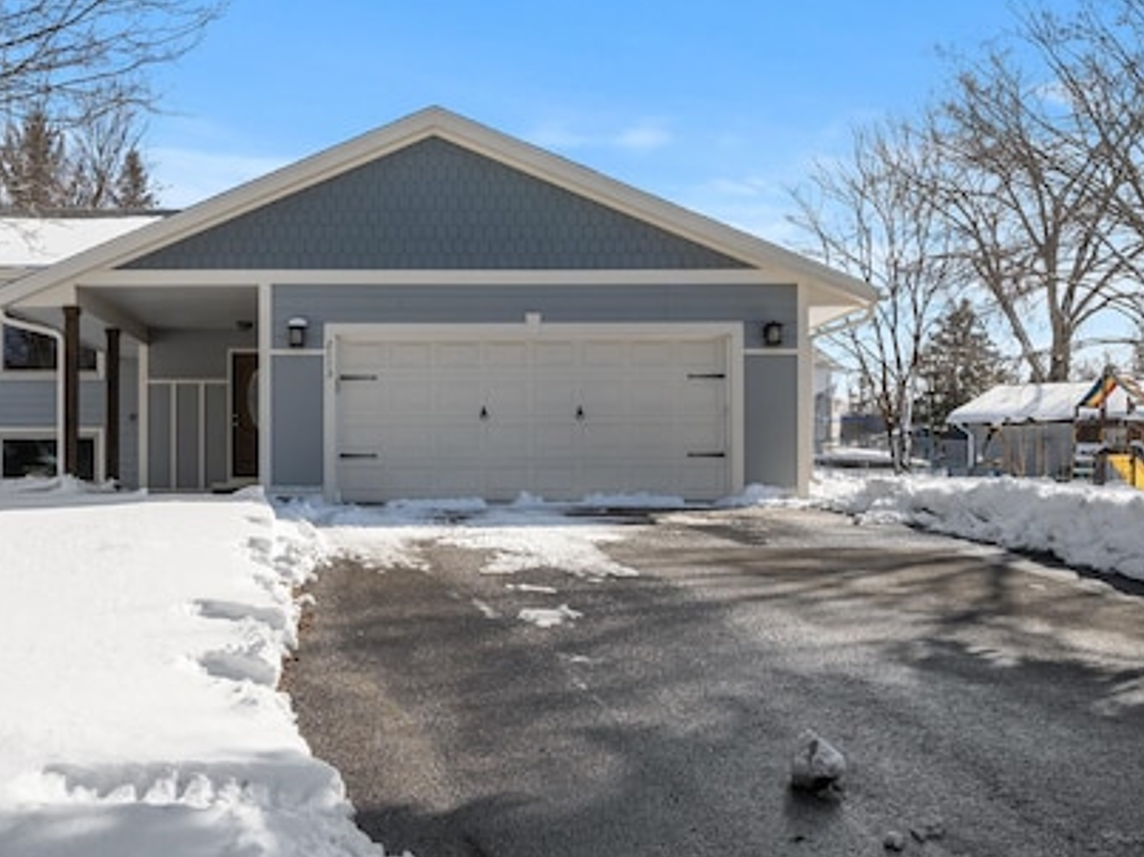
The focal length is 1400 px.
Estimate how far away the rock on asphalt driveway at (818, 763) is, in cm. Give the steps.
Opposite edges: (816, 732), (816, 794)
True size ~ 21.6 cm
Size in pixels = 794 - 732 = 62 px
Depth = focal length * true size / size in pixels = 1400 * 21.6 / 62 = 487.7 cm
